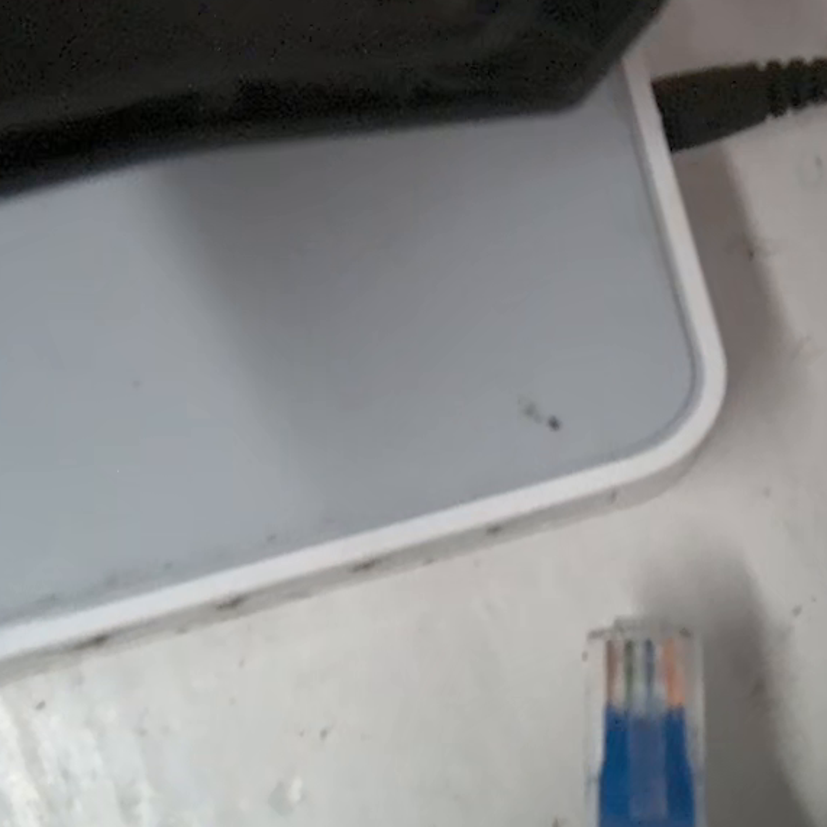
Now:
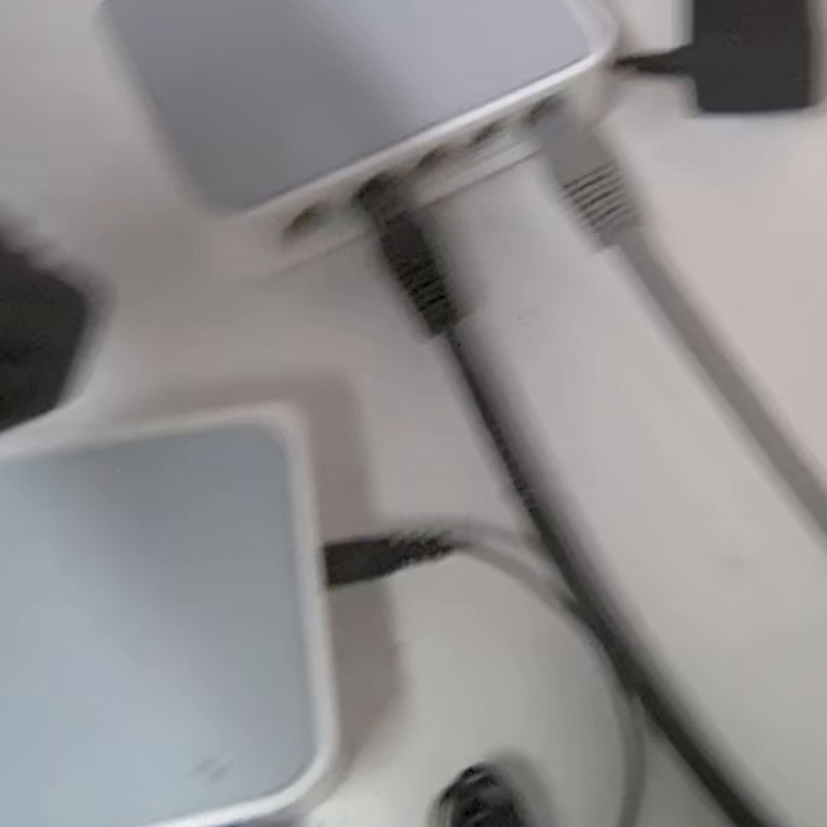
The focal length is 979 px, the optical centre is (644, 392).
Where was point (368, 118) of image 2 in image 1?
out of view
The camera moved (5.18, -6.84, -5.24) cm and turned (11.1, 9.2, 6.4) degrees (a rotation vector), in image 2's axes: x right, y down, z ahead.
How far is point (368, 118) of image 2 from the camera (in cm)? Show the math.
Match in image 1: out of view, so can't triangulate
Depth ≈ 21.6 cm
